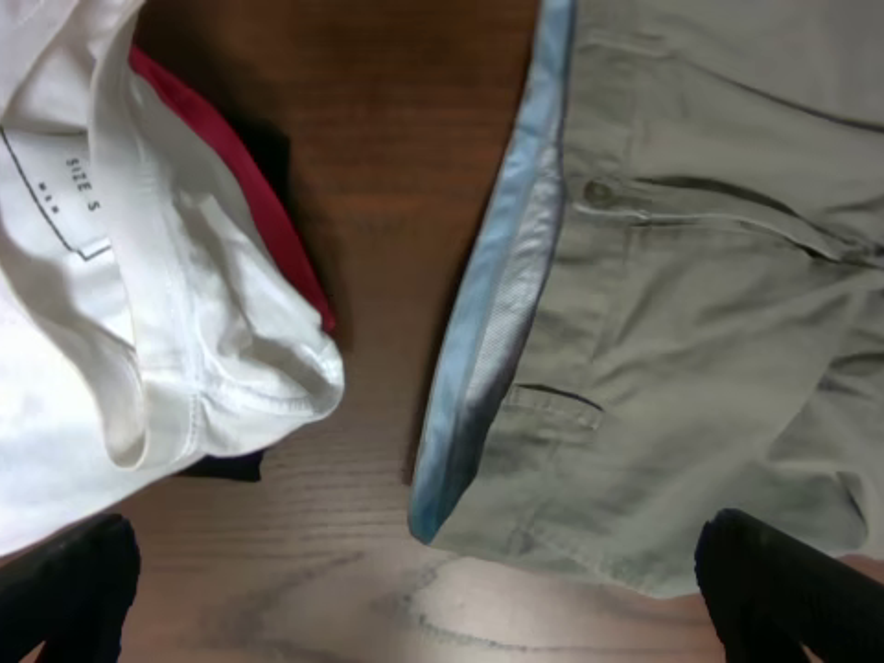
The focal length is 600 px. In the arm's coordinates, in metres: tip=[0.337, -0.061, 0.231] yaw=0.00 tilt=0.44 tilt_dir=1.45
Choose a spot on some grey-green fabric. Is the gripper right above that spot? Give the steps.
Grey-green fabric: pixel (757, 374)
Spot straight below the gripper: (393, 383)
Offset right in the picture: about 0.212 m
Offset up in the picture: about 0.008 m
Picture right, in the arm's axes = (cos(yaw), sin(yaw)) = (cos(0.00), sin(0.00)) = (1.000, 0.000)
Picture up, in the arm's axes = (-sin(yaw), cos(yaw)) = (0.000, 1.000)
Move = offset right * picture right + offset up * picture up = 0.212 * (1.000, 0.000) + 0.008 * (0.000, 1.000) = (0.212, 0.008) m
New position = tip + move = (0.337, -0.061) + (0.212, 0.008) = (0.549, -0.053) m
Distance to move = sqrt(0.212^2 + 0.008^2) = 0.212 m
Lined up (within 0.02 m)? 0.212 >= 0.02, so no
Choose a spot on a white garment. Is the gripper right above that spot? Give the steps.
White garment: pixel (78, 343)
Spot straight below the gripper: (393, 383)
Offset right in the picture: about -0.110 m
Offset up in the picture: about 0.027 m
Picture right, in the arm's axes = (cos(yaw), sin(yaw)) = (cos(0.00), sin(0.00)) = (1.000, 0.000)
Picture up, in the arm's axes = (-sin(yaw), cos(yaw)) = (0.000, 1.000)
Move = offset right * picture right + offset up * picture up = -0.110 * (1.000, 0.000) + 0.027 * (0.000, 1.000) = (-0.110, 0.027) m
New position = tip + move = (0.337, -0.061) + (-0.110, 0.027) = (0.227, -0.034) m
Distance to move = sqrt((-0.110)^2 + 0.027^2) = 0.113 m
Lined up (within 0.02 m)? 0.113 >= 0.02, so no
